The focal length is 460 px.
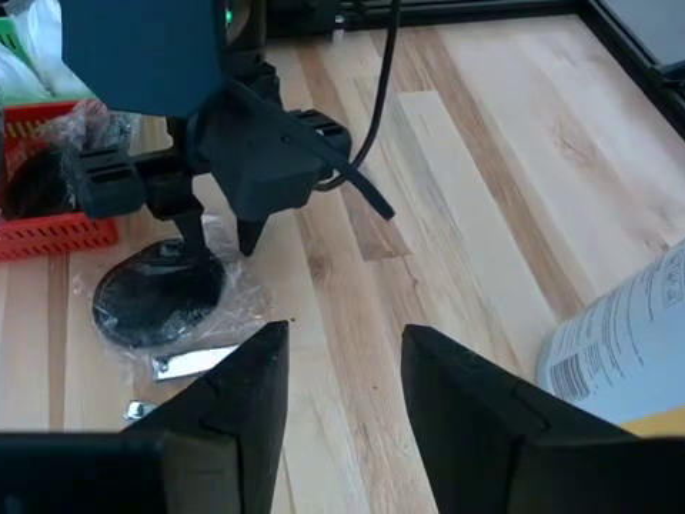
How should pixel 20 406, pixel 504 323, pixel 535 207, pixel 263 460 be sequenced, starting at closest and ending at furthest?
pixel 263 460 → pixel 20 406 → pixel 504 323 → pixel 535 207

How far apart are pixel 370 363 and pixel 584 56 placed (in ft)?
1.488

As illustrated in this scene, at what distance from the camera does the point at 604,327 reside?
10.75 inches

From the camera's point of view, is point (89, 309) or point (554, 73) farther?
point (554, 73)

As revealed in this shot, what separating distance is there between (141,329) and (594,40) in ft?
1.933

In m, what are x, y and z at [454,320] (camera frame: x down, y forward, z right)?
(0.047, 0.352, 0.082)

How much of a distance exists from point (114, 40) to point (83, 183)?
11.4 centimetres

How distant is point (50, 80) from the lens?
36.0 centimetres

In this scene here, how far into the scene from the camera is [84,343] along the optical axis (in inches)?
11.91

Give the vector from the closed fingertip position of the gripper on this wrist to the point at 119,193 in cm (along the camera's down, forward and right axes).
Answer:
(-5.6, 14.6, -12.9)

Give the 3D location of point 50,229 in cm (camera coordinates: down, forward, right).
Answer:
(-1.9, 29.6, -19.7)

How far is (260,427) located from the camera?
0.233ft

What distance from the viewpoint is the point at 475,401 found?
0.232 ft

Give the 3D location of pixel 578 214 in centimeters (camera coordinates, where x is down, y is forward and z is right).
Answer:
(-3.7, 42.2, 20.5)

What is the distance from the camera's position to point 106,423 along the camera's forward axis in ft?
0.917

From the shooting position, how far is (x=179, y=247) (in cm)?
34.7

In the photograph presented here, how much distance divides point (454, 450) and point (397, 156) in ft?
1.228

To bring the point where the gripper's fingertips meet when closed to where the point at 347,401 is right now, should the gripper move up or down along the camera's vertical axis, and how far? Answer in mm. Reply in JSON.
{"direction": "down", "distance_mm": 77}

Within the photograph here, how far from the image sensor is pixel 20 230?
28.8cm

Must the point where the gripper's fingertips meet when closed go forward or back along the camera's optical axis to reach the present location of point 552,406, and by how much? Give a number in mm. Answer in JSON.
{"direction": "back", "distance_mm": 41}

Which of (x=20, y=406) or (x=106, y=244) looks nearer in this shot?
(x=20, y=406)

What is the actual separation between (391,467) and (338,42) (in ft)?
1.401

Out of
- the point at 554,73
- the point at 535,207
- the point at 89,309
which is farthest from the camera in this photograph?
the point at 554,73

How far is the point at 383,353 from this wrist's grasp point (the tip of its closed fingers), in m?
0.228

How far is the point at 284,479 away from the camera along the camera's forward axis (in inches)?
11.01

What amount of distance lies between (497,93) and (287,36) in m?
0.228

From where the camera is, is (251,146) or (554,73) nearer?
(251,146)
